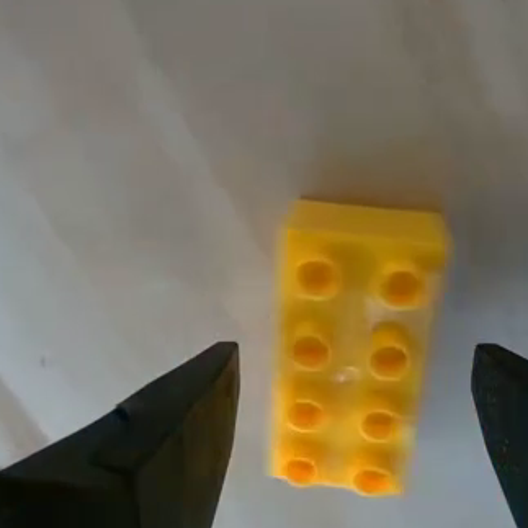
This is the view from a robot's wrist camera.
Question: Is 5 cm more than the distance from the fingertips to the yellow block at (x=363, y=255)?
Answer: Yes

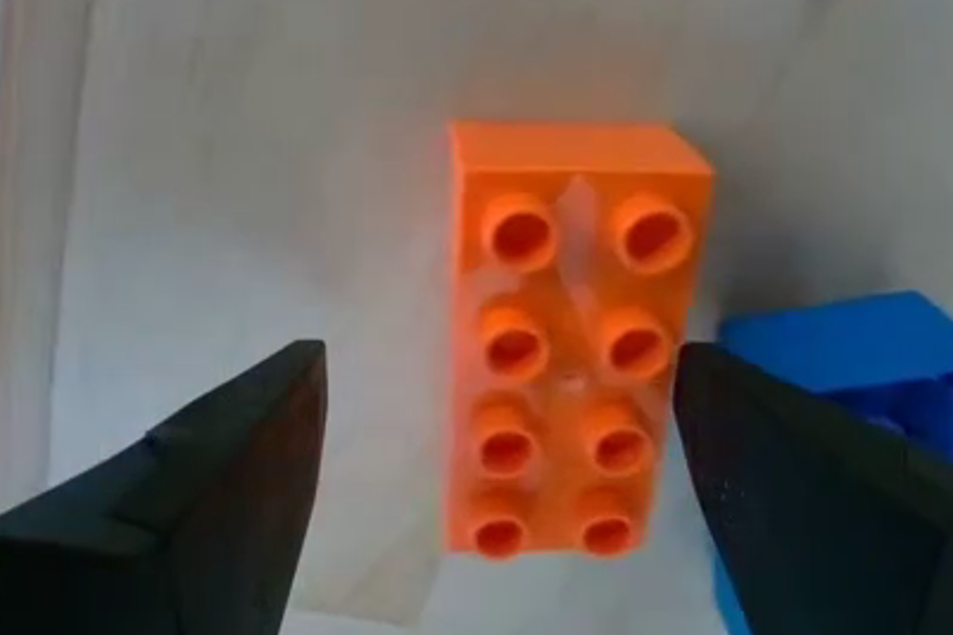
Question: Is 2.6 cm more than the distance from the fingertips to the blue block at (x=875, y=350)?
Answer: No

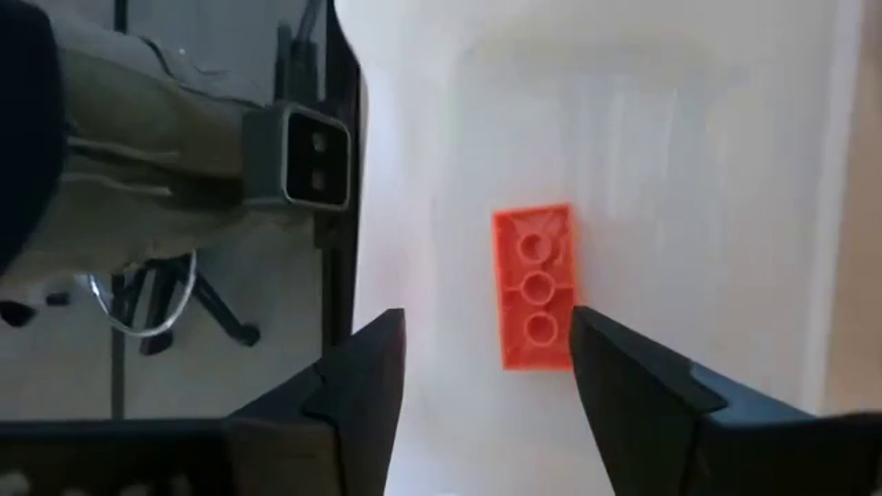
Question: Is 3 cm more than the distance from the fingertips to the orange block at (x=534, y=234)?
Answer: No

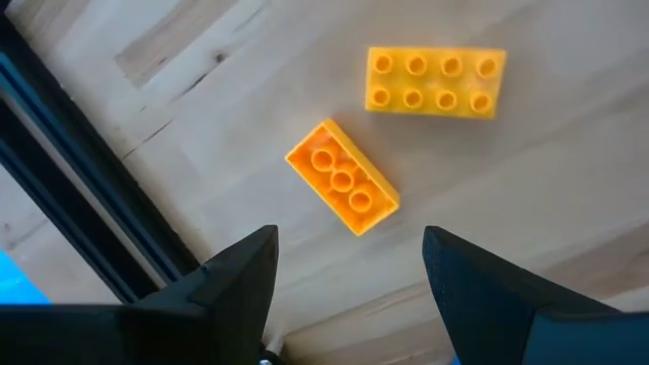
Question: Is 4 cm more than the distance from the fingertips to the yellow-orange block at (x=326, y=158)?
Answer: No

